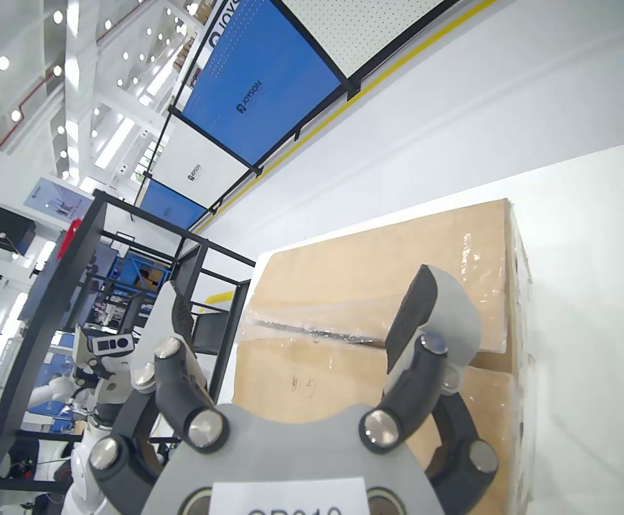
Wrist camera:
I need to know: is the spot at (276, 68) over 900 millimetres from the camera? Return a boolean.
True
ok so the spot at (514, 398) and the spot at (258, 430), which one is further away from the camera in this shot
The spot at (514, 398)
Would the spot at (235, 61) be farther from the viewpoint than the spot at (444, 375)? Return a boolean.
True
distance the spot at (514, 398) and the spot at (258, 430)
156 millimetres
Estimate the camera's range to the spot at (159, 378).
72 millimetres
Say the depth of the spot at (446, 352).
71 millimetres
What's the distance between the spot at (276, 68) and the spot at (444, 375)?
2454 millimetres
